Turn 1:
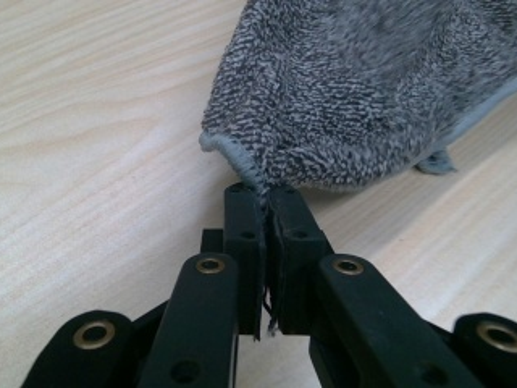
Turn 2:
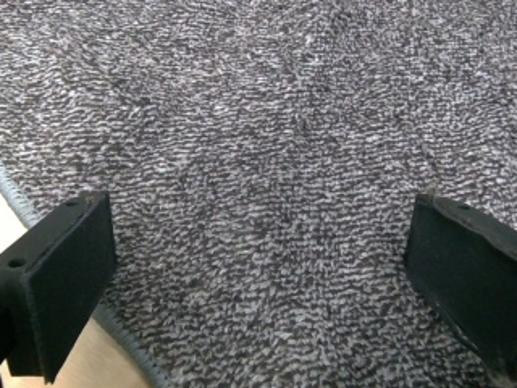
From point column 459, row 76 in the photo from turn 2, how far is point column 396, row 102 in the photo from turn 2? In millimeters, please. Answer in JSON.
{"answer_mm": 29}

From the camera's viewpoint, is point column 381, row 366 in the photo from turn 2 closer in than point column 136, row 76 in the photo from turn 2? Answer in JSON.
{"answer": true}

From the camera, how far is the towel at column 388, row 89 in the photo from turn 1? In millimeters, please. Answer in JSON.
{"answer_mm": 149}

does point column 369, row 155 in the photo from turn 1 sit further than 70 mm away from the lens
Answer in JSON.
{"answer": true}

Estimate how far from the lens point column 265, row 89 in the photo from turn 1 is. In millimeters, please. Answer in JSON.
{"answer_mm": 116}

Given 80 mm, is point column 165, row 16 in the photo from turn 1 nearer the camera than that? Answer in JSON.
{"answer": false}

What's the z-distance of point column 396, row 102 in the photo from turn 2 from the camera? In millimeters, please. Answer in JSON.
{"answer_mm": 127}

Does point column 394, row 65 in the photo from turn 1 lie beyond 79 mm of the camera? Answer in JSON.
{"answer": true}

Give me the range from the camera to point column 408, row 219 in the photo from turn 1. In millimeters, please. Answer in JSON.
{"answer_mm": 152}

